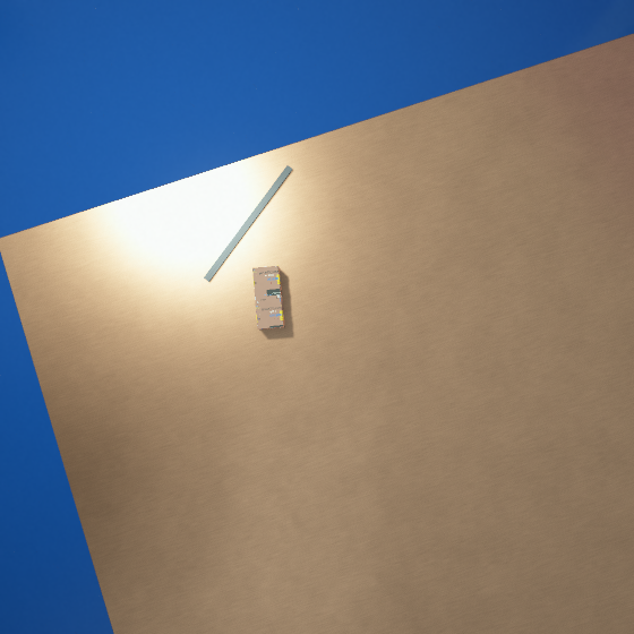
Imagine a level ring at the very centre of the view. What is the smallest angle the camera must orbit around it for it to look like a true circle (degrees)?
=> 3
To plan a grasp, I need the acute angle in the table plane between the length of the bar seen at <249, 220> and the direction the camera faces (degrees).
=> 40
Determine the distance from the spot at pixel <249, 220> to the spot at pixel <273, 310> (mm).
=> 153
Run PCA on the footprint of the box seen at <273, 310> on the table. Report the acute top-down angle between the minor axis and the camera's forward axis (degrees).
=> 85
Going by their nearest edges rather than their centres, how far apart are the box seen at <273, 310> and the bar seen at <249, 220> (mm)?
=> 48
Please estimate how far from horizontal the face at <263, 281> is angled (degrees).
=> 0
